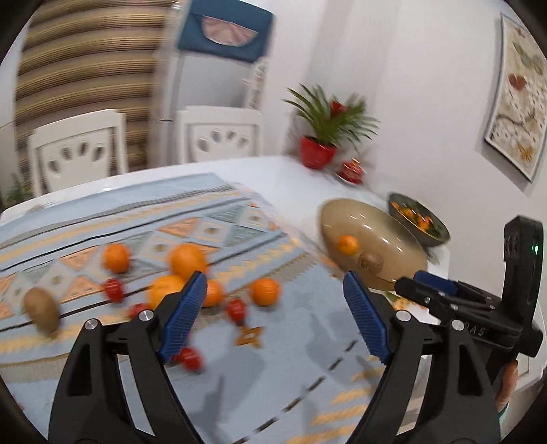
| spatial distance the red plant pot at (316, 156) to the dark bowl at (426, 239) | 50.3 centimetres |
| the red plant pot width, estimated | 13.1 centimetres |
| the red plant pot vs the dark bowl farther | the red plant pot |
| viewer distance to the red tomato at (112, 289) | 20.1 centimetres |
